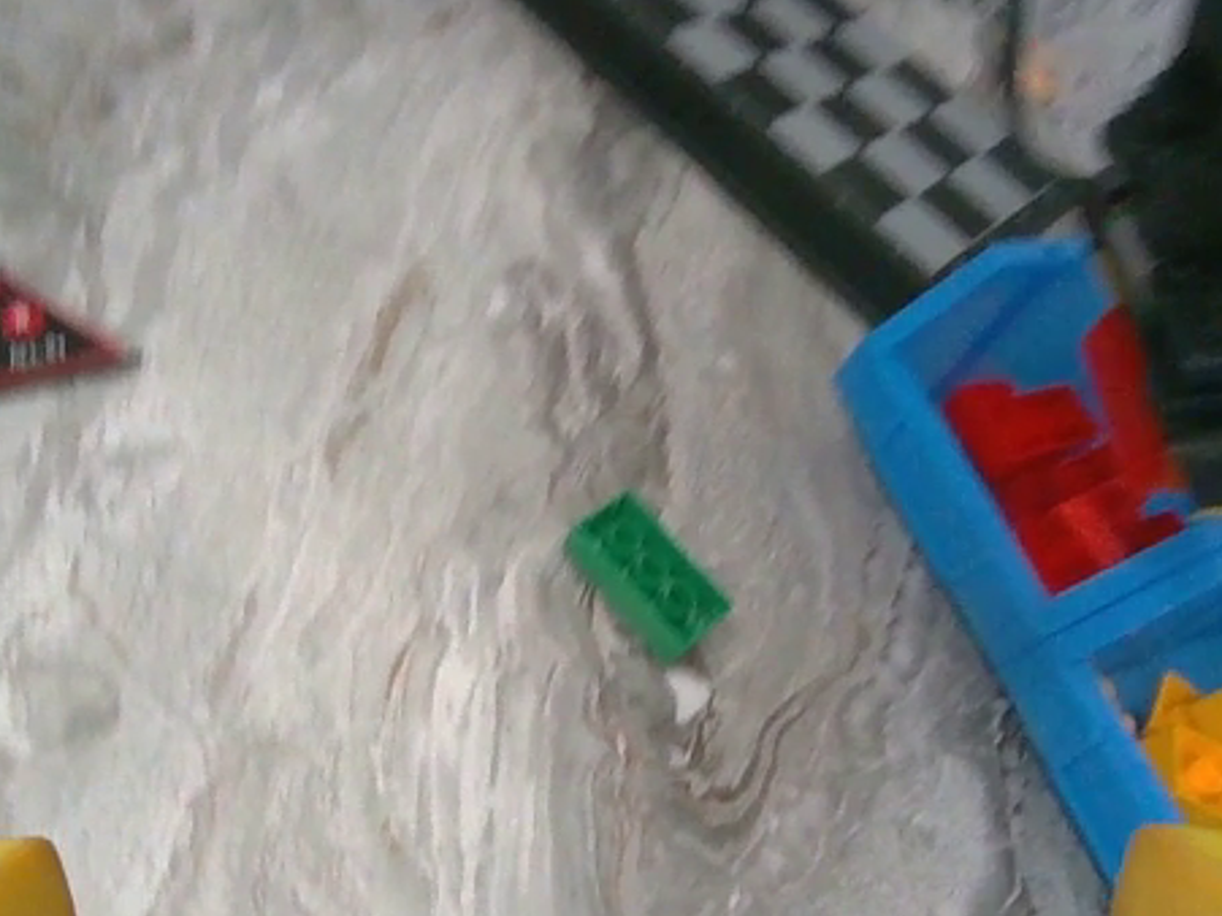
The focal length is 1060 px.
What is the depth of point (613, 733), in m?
0.395
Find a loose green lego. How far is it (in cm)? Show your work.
Location: (648, 575)
Endpoints: (592, 515), (702, 642)
Size in pixels = sqrt((702 - 592)^2 + (642 - 515)^2) = 168 px
Real size ≈ 6.6 cm
Distance = focal length * real size / size in pixels = 1060 * 6.6 / 168 = 41.6 cm
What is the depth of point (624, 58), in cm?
59.7
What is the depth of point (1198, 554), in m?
0.384
